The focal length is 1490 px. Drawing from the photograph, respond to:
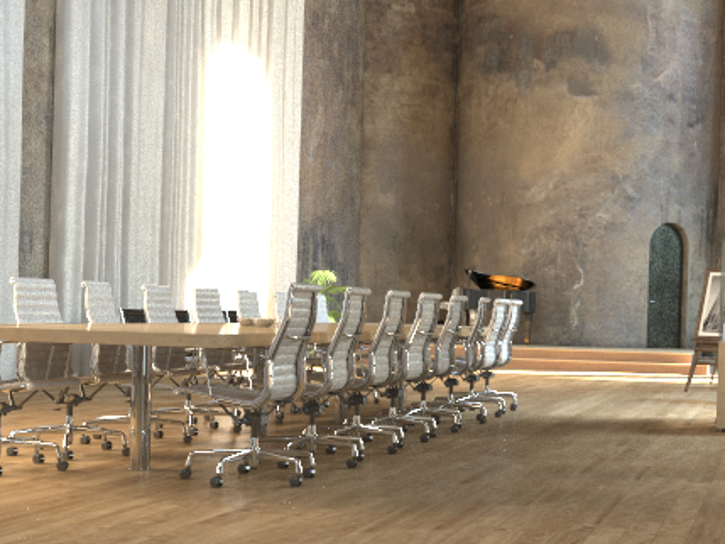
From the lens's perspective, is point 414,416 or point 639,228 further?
point 639,228

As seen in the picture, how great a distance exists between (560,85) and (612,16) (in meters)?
1.53

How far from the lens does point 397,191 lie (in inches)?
1096

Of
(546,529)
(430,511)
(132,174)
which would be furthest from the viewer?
(132,174)

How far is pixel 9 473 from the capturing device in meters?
7.85

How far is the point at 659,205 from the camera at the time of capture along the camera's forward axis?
86.5 ft

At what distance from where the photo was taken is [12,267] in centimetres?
1533

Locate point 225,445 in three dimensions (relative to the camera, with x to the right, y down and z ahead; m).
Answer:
(-0.87, 1.12, 9.65)

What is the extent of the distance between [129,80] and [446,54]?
11.8m

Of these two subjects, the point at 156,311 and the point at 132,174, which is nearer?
the point at 156,311

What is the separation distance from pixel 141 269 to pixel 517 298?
8734 mm

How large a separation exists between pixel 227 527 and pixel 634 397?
35.3ft

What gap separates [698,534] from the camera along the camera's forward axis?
6.03 meters

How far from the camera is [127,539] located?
573cm

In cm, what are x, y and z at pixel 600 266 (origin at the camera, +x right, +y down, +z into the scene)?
(424, -11, 2618)

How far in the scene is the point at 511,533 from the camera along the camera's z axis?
6.02m

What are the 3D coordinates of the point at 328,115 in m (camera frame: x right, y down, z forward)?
(-0.54, -2.64, 25.67)

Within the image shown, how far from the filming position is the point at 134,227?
59.1 ft

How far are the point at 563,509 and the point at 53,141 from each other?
424 inches

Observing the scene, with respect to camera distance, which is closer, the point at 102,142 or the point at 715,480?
the point at 715,480

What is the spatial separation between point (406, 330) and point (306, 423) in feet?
4.97

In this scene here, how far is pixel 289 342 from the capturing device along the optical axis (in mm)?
7671

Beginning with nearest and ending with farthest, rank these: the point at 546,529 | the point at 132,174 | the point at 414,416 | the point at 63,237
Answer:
1. the point at 546,529
2. the point at 414,416
3. the point at 63,237
4. the point at 132,174
